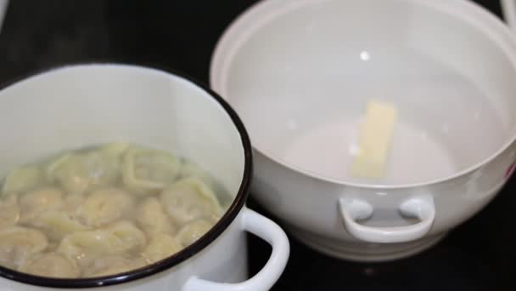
Please give distance of the pot handle at pixel (388, 233) from the pat of butter at pixel (374, 140). (Unit: mm) A rough figure will do.
171

How far away does the dumpling at pixel (83, 171) sit from the point where this was shot in mm? A rough figure will do.
665

I'm trying to tell which is farther from the camera, the pot handle at pixel (388, 233) or the pat of butter at pixel (374, 140).
pat of butter

Estimate the distance that separates the dumpling at pixel (83, 171) and the spot at (103, 111). (Unit: mm) A rough figure will do.
40

So how far away from us is the spot at (111, 116) in this picture in mm? A rough figure will do.
673

Which is the more faraway one, the spot at (14, 40) or the spot at (103, 111)?
spot at (14, 40)

